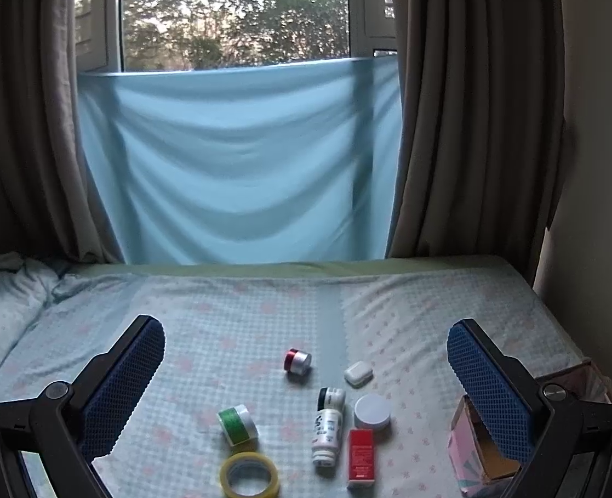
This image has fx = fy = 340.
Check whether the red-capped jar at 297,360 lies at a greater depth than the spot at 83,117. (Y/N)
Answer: N
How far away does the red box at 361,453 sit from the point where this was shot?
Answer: 485 mm
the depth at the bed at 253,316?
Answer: 853 mm
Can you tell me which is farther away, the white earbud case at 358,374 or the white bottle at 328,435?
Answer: the white earbud case
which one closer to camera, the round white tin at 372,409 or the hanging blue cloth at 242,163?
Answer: the round white tin
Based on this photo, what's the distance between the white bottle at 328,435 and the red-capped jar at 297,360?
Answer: 189 mm
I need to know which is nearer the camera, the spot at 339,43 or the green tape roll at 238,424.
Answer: the green tape roll at 238,424
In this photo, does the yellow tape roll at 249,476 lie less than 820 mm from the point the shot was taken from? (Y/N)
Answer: Y
